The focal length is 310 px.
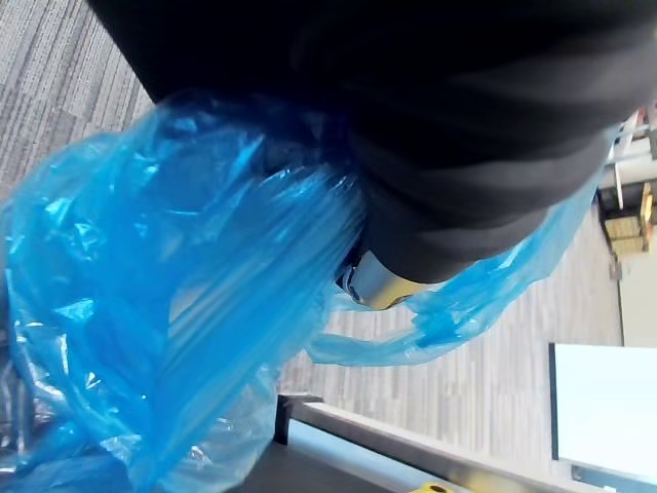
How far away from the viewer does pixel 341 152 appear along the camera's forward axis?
0.077 metres

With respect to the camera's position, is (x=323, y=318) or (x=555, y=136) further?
(x=323, y=318)

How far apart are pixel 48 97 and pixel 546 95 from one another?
683mm

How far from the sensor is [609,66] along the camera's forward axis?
41 mm

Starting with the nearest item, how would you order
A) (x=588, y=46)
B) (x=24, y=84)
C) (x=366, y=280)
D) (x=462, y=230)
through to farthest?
(x=588, y=46) < (x=462, y=230) < (x=366, y=280) < (x=24, y=84)

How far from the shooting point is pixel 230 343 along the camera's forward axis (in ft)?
0.322

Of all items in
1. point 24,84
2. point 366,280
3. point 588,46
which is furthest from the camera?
point 24,84

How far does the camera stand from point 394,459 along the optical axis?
52.0cm

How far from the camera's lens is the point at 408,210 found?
62 mm

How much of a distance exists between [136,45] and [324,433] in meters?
0.705

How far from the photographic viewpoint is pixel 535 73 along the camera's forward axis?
0.136 ft

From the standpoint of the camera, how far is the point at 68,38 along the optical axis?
1.645ft

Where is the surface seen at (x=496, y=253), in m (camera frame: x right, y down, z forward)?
(0.037, -0.001, 0.071)

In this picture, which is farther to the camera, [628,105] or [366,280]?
[366,280]

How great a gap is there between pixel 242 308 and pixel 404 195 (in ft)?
0.191

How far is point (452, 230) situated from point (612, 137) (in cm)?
3.5

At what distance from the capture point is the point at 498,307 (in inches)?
4.78

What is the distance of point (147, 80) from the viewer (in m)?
0.093

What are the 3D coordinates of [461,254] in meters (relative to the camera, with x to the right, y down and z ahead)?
(0.027, -0.001, 0.067)

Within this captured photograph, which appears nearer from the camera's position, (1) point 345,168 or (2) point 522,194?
(2) point 522,194

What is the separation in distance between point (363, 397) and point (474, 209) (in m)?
0.915

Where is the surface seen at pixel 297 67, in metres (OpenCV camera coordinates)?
(-0.008, -0.039, 0.063)
